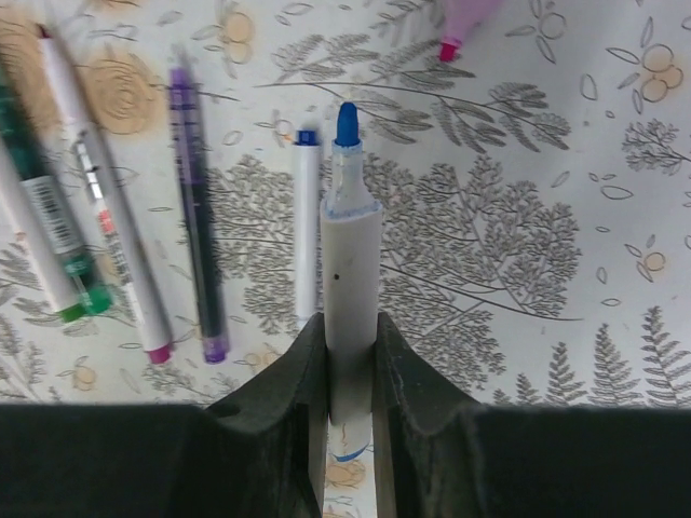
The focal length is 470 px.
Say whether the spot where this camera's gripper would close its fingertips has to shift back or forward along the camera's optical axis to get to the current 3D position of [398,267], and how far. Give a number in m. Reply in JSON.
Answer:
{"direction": "forward", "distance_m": 0.035}

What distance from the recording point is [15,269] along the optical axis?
0.202 meters

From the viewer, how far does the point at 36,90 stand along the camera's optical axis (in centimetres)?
17.6

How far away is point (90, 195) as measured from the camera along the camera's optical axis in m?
0.177

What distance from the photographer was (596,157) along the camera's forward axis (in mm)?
164

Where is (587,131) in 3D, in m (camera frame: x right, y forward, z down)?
(0.085, 0.162, -0.045)

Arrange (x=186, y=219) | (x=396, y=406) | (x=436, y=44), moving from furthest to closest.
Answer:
(x=186, y=219) → (x=436, y=44) → (x=396, y=406)

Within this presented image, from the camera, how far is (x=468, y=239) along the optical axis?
0.178 metres

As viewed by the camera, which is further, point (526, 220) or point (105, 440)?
point (526, 220)

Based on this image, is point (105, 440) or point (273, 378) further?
point (273, 378)

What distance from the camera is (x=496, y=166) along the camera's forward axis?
169 mm

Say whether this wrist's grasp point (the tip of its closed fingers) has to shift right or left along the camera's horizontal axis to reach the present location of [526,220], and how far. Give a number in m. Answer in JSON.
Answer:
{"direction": "right", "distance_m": 0.066}

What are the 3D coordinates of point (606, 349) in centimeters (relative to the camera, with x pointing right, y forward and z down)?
(10.6, 18.7, 3.7)

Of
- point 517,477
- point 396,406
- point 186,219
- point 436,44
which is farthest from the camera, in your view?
point 186,219

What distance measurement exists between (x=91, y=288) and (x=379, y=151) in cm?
13.1

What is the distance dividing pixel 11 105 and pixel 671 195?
244 mm

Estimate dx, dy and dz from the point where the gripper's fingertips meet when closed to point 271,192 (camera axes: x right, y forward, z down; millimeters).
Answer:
(-30, 31, -45)

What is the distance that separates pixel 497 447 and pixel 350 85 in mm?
153

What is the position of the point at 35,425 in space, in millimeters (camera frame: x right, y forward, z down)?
(-22, 33, 12)

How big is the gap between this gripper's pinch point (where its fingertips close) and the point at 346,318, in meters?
0.039

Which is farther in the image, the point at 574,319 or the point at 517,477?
the point at 574,319

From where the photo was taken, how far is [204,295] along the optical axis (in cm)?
18.8

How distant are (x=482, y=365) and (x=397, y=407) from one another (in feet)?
0.431

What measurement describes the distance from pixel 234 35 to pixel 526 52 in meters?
0.100

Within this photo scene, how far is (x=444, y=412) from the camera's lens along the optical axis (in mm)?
72

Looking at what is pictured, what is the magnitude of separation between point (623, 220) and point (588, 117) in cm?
4.1

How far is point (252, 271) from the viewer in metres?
0.191
